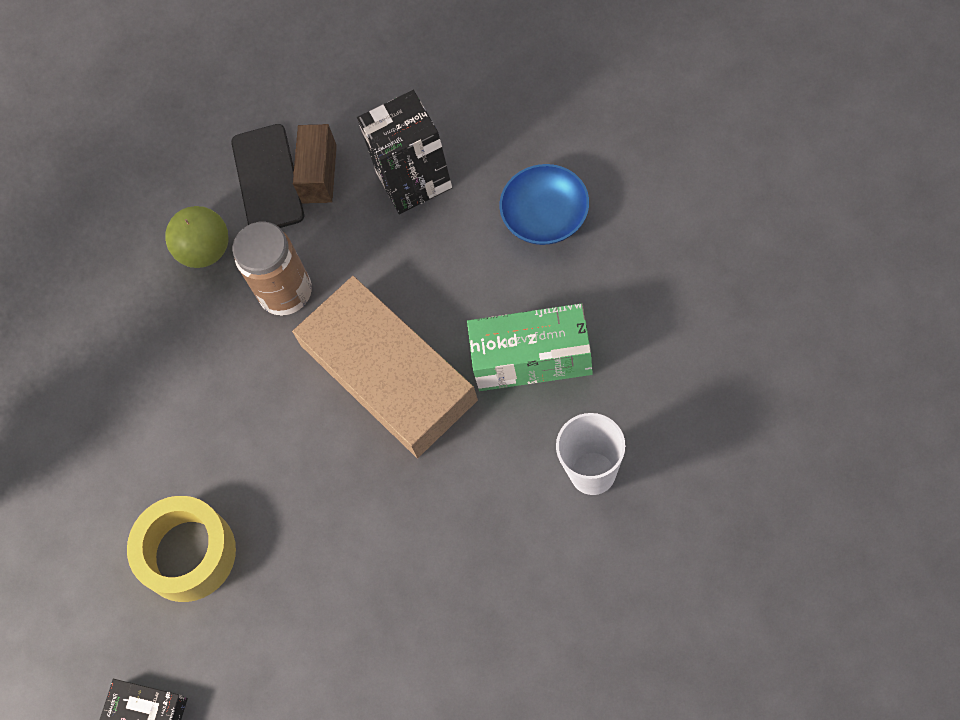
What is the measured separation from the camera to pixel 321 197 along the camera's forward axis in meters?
1.68

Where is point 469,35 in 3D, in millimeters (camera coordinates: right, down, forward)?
(-14, -426, 1768)

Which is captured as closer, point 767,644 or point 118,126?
point 767,644

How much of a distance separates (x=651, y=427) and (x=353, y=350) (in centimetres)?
35.6

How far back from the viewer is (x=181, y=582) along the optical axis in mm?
1483

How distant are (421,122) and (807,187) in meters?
0.48

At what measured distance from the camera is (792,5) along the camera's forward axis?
1734mm

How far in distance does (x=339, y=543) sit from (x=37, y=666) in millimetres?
365

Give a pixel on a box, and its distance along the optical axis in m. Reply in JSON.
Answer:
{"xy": [386, 366], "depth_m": 1.553}

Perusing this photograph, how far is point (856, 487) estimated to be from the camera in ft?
4.90

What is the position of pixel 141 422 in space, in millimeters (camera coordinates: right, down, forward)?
(-405, 75, 1612)

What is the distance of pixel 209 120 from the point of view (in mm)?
1762

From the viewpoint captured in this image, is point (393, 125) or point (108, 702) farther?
point (393, 125)

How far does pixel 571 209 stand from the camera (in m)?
1.65

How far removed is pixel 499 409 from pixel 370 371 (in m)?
0.16

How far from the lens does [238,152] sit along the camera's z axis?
1.73 m

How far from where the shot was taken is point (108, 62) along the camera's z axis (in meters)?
1.81

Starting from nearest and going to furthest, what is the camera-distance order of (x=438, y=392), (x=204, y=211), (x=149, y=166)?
(x=438, y=392), (x=204, y=211), (x=149, y=166)
